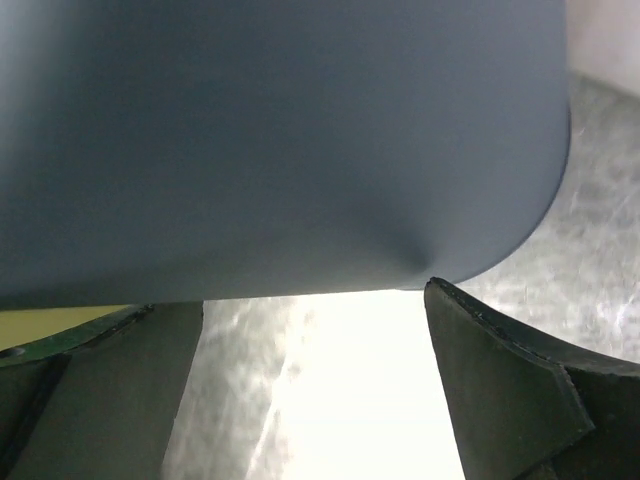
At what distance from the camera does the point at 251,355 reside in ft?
1.039

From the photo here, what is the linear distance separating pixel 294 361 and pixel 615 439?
26.0 cm

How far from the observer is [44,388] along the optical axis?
0.067 m

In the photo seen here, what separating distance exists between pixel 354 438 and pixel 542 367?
0.236 metres

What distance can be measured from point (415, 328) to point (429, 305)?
0.115 metres

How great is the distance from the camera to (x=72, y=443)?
7.5cm

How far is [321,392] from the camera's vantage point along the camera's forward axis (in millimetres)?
285

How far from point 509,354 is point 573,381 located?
2.1 cm

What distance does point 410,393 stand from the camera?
0.254 metres

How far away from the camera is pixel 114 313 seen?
103mm

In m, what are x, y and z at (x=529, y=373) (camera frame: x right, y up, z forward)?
(0.037, -0.025, 0.072)

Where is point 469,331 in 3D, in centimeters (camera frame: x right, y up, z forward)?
(3.7, -2.4, 10.2)

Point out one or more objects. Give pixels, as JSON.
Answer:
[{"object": "container", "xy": [280, 140]}]

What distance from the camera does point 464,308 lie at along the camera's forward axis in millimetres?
108

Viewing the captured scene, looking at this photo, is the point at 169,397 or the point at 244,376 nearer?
the point at 169,397

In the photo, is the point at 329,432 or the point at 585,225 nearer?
the point at 585,225

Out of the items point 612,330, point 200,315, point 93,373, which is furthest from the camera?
point 612,330

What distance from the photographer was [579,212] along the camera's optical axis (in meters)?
0.214
